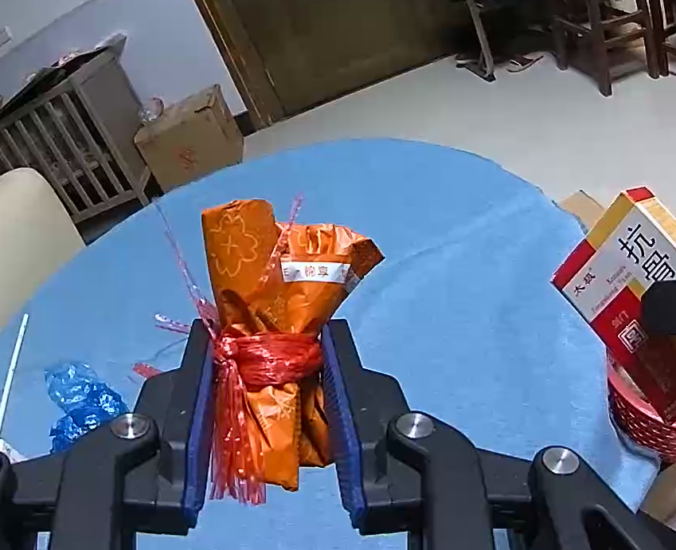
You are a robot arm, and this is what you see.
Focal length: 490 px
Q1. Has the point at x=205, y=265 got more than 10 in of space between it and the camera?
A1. Yep

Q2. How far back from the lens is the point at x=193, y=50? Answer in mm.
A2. Roughly 2439 mm.

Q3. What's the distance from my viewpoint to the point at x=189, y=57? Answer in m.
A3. It's 2.456 m away.

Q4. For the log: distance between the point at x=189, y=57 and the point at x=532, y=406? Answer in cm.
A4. I'd say 266.2 cm.

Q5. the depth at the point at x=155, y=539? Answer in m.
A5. 0.360 m or so.

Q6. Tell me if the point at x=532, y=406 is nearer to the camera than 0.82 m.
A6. Yep

